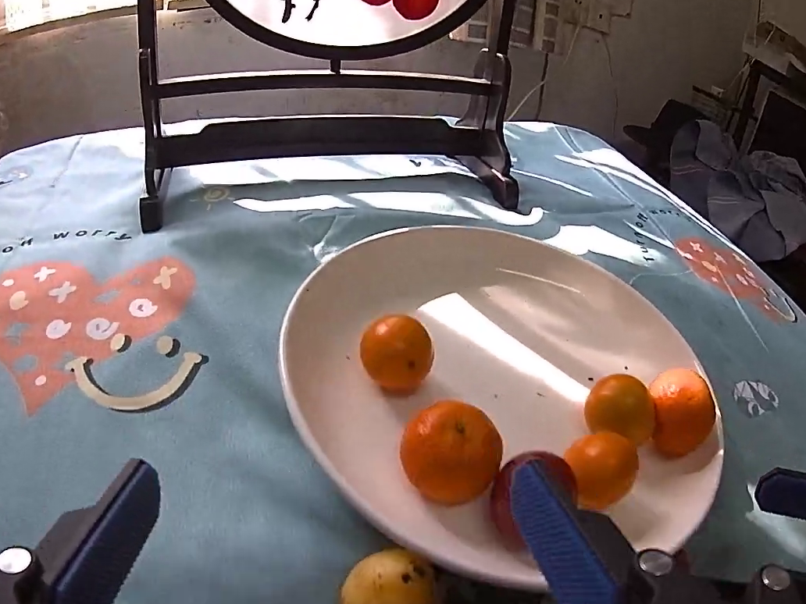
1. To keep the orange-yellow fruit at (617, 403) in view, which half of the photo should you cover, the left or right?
left
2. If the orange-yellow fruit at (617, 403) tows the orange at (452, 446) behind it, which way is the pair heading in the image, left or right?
right
